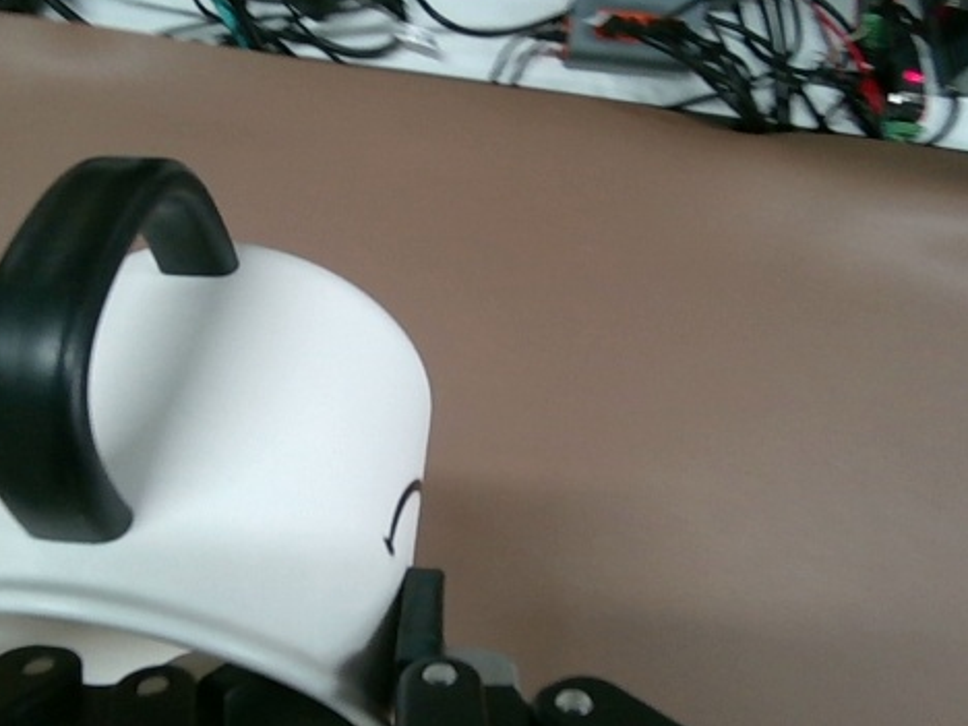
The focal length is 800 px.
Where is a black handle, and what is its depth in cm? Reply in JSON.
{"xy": [27, 365], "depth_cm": 9.5}
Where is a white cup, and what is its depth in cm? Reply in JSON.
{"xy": [253, 396], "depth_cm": 13.6}
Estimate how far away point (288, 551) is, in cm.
12.5
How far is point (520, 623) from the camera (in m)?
0.470
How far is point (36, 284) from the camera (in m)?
0.099
